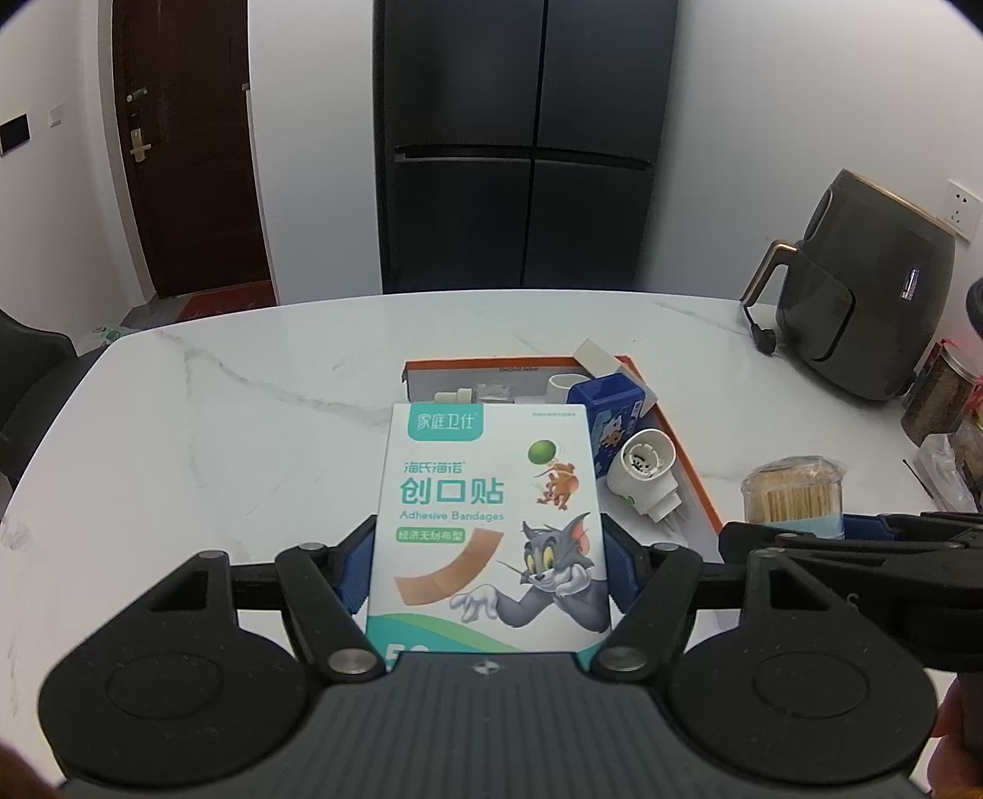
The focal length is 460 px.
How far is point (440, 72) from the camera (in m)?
0.974
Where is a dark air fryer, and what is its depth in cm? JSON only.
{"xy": [865, 289], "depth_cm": 43.3}
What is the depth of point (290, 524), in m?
0.348
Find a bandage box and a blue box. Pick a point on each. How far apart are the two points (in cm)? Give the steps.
Bandage box: at (489, 547), depth ≈ 12.7 cm
Blue box: at (612, 397), depth ≈ 34.2 cm
Gap in the image plane ≈ 10.7 cm
Depth gap = 34.2 − 12.7 = 21.5 cm
Total distance = √(gap in the image plane² + depth gap²) = √(10.7² + 21.5²) = 24.0 cm
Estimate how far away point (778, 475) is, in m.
0.158
